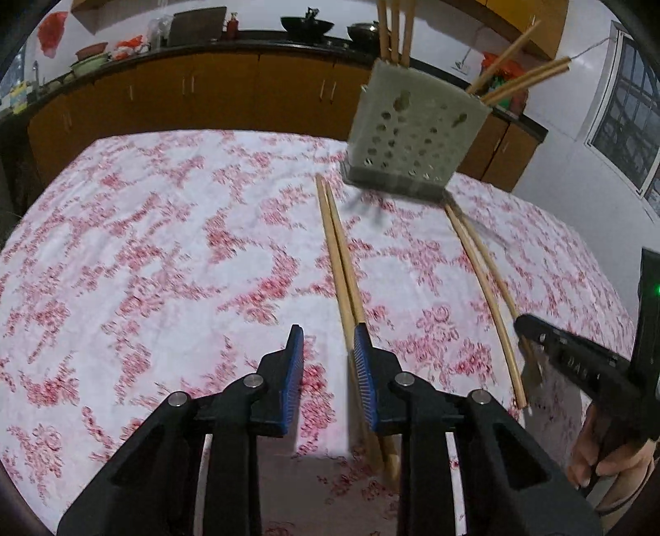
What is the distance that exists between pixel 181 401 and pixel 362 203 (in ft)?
0.775

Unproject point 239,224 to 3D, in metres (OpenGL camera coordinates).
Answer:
(-0.074, 0.036, -0.201)

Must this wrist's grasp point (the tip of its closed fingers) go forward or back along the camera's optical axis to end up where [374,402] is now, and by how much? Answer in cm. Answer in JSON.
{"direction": "back", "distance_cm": 5.8}

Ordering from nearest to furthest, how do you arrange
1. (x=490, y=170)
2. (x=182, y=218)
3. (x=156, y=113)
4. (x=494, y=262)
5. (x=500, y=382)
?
(x=500, y=382), (x=182, y=218), (x=494, y=262), (x=156, y=113), (x=490, y=170)

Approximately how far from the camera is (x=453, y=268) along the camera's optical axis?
22.2 cm

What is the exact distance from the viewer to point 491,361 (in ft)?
0.534

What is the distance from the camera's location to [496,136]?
1.257 meters

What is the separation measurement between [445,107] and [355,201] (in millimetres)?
140

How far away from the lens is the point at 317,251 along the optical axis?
0.200 metres

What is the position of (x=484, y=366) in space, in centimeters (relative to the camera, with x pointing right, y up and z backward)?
(12.0, -7.6, -15.9)

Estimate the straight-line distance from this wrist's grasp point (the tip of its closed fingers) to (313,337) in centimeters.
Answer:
2.5

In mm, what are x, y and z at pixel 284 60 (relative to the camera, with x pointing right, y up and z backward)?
(-223, 1033, -945)

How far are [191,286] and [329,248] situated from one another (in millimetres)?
109

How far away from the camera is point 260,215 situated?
21.4cm

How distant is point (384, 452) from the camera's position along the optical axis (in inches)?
4.40

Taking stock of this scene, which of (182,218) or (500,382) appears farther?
(182,218)

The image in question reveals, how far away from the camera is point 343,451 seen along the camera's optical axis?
0.110 metres

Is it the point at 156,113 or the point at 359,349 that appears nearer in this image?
the point at 359,349

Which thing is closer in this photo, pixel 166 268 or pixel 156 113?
pixel 166 268

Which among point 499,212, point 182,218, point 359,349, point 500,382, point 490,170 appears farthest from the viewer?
point 490,170

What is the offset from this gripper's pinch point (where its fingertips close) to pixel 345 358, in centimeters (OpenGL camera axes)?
(1.0, -2.0, -1.6)

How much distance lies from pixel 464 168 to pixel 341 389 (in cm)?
178.8

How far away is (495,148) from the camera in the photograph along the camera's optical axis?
132.7cm

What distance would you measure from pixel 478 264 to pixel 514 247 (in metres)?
0.121

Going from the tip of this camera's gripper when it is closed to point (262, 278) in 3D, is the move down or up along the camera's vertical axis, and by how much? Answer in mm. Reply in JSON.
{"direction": "up", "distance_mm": 27}

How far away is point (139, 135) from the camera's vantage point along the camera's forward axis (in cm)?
28.5

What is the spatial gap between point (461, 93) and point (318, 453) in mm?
311
